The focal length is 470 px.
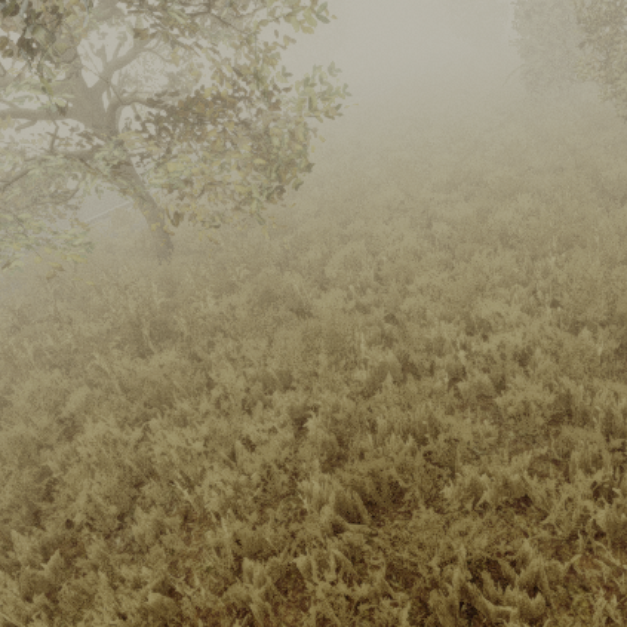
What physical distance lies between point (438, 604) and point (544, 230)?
498 centimetres

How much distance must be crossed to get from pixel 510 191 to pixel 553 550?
6.61 m

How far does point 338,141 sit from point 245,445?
1341 cm

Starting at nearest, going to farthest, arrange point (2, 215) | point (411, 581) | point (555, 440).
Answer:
point (411, 581)
point (555, 440)
point (2, 215)

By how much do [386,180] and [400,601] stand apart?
9.86 m

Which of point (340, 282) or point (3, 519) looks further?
point (340, 282)

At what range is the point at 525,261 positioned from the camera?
6.20 meters

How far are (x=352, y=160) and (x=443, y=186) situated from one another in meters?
4.84

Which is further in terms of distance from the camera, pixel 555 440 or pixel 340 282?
pixel 340 282

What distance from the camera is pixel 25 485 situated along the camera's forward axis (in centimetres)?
480

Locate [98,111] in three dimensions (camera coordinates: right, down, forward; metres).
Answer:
(-3.82, -3.62, 8.49)

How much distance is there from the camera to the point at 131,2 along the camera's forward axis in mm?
4231

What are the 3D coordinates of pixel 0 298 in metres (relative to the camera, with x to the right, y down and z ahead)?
(-6.80, -0.35, 10.54)

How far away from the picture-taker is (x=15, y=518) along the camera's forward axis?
4.60 metres

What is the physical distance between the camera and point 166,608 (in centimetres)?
352

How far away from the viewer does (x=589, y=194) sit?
7442mm

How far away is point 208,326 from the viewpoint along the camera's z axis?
262 inches

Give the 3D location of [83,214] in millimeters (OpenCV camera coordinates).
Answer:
(-7447, -3267, 15568)

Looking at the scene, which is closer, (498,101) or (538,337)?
(538,337)

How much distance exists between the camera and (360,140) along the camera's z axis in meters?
15.6

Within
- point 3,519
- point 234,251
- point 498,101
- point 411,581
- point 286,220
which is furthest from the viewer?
point 498,101

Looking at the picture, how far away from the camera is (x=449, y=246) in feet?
24.8
